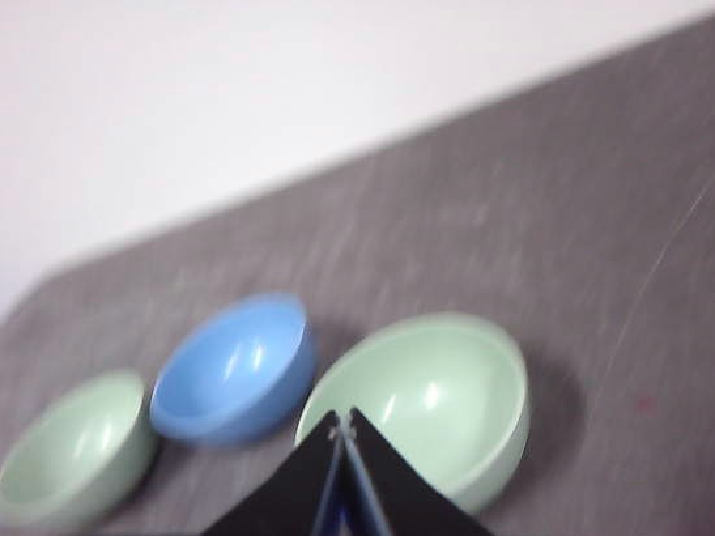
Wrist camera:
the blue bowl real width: 12.9 centimeters
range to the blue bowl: 50.9 centimeters
